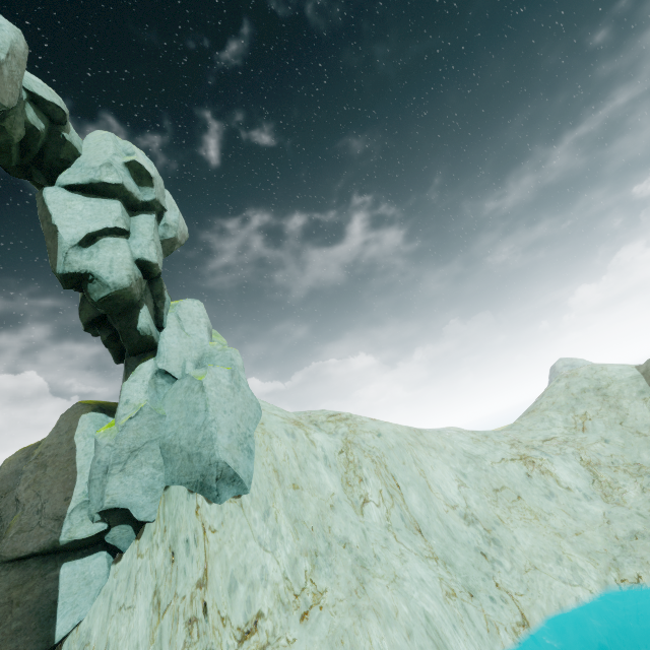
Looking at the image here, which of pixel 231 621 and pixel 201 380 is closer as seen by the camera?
pixel 231 621

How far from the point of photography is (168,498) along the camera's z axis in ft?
48.9

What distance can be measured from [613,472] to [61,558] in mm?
25317

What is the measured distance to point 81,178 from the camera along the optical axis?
15.6 metres

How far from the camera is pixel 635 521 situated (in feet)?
43.2

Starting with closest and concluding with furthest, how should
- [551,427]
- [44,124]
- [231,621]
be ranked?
[231,621] → [44,124] → [551,427]

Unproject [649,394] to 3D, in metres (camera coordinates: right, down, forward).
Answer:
(17.25, 3.70, 17.28)

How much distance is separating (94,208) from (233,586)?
58.1 ft

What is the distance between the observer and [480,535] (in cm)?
1433

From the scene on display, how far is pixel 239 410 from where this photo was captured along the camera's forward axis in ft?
54.9

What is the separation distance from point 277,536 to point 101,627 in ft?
25.1

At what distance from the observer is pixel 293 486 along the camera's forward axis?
1525cm

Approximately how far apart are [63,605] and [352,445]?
1387 cm

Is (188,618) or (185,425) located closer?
(188,618)

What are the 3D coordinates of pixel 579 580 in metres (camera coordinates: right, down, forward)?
(9.65, 9.69, 12.33)

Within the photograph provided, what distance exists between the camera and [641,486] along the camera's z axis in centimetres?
1422

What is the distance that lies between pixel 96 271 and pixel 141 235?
10.3 ft

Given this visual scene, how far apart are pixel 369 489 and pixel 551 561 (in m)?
7.60

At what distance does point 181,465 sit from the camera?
15.1 metres

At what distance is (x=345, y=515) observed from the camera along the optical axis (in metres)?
14.4

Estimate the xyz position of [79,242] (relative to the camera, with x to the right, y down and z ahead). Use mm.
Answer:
(-10937, -3691, 14492)

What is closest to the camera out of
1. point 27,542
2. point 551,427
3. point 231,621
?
point 231,621
